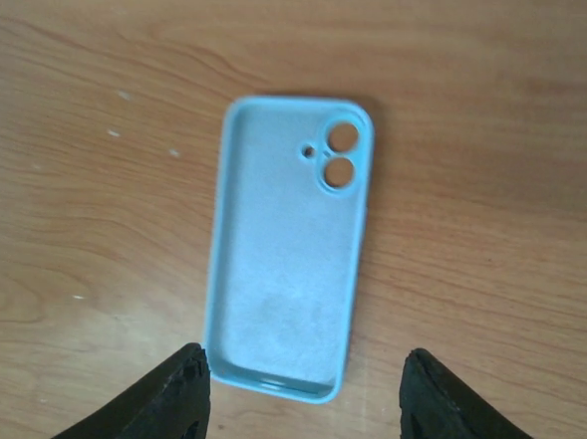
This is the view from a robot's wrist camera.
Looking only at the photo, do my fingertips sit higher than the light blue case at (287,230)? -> no
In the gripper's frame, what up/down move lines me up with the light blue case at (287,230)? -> 2.2 cm down
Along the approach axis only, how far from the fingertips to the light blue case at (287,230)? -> 11.0 cm
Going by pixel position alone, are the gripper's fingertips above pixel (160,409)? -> yes
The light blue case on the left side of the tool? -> yes
